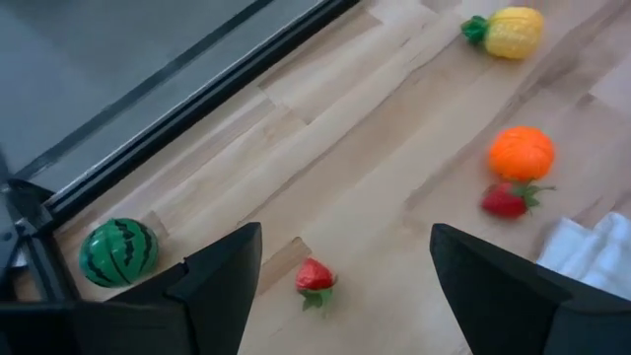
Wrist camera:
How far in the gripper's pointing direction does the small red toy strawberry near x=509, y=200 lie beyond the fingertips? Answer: 0.156 m
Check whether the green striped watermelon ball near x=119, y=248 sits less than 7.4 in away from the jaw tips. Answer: No
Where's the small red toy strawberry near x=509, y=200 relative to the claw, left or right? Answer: Right
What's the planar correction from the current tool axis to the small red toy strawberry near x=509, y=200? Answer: 0.155 m right, 0.054 m down
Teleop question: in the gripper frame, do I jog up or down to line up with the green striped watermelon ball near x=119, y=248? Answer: Down
